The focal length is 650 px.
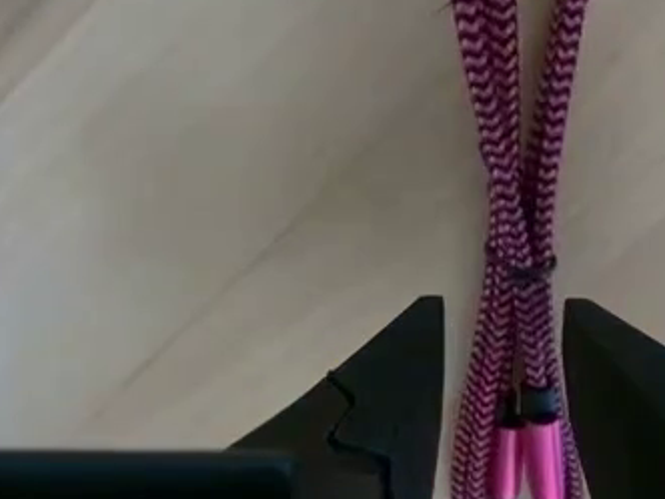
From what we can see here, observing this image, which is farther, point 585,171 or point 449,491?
point 449,491

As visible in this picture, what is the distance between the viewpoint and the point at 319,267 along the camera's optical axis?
121mm

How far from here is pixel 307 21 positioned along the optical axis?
10.5 cm

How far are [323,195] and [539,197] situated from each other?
0.125 ft

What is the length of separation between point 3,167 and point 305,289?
0.177 ft

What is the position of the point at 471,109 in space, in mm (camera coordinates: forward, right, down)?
(109, 24, -24)

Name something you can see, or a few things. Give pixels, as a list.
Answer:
- pink braided USB cable (501, 87)

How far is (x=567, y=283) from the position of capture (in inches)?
4.70

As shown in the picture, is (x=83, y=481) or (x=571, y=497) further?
(x=571, y=497)

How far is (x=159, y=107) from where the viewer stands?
11.2cm

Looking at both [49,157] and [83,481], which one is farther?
[49,157]

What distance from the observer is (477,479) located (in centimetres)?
12.7

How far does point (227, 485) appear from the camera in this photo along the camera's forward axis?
37 millimetres

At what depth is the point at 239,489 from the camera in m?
0.037

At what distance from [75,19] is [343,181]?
0.049 metres

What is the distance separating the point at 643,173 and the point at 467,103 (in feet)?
0.117

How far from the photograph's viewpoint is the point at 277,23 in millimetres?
106

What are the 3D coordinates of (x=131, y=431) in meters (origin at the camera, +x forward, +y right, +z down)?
(0.135, -0.038, 0.035)
